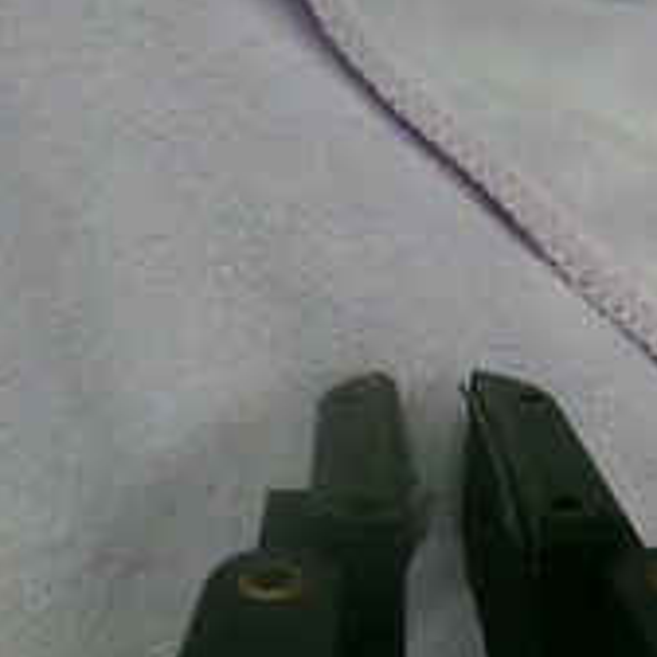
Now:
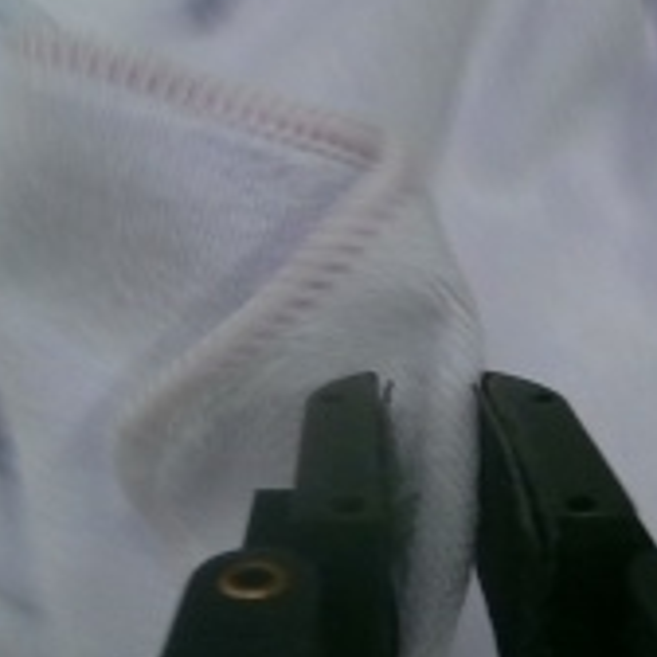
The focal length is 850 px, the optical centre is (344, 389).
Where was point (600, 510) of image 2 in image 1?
on the gripper
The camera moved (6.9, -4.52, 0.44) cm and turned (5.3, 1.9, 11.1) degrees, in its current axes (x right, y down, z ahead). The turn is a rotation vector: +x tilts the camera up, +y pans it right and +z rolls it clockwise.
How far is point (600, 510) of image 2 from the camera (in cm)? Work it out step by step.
Match in image 1: it moves with the camera, so can't triangulate
Estimated depth ~ 7.5 cm
